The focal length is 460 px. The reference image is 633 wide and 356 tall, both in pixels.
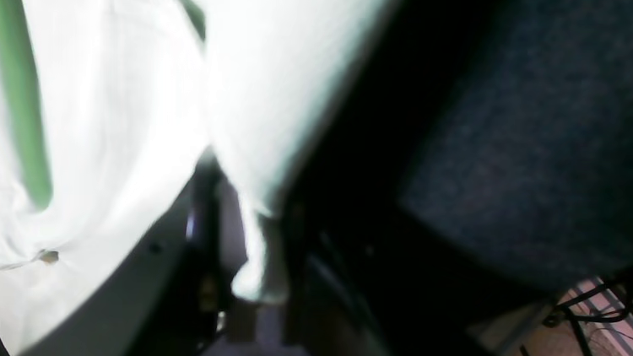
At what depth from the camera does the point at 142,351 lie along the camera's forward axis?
0.193 ft

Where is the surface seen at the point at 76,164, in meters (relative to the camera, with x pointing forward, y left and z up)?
(0.196, 0.107, 0.006)

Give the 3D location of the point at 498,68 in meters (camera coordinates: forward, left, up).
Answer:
(0.073, -0.026, 0.016)

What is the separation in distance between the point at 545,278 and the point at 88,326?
0.07 meters

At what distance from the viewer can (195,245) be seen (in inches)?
3.23

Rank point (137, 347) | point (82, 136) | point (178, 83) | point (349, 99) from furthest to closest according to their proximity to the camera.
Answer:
point (82, 136) → point (178, 83) → point (349, 99) → point (137, 347)

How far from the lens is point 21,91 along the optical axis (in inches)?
8.37

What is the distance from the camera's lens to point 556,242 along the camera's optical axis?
0.266 ft

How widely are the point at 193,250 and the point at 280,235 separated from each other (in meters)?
0.02

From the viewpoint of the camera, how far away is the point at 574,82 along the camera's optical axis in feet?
0.23

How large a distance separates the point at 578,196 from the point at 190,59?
0.316 ft

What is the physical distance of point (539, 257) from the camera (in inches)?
3.22

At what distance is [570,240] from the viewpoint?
0.08m

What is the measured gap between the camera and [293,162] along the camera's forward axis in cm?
8.5

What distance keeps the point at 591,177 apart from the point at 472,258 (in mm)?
22

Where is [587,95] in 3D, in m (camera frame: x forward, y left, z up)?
(0.073, -0.038, 0.012)

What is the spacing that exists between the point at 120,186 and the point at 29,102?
8.5 centimetres

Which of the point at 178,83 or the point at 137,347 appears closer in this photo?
the point at 137,347

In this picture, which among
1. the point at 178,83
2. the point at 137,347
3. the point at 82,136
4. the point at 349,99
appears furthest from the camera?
the point at 82,136

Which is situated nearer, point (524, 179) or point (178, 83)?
point (524, 179)

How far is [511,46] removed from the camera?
71 millimetres

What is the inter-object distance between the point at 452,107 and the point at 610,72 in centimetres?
2.1

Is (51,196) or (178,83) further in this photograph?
(51,196)
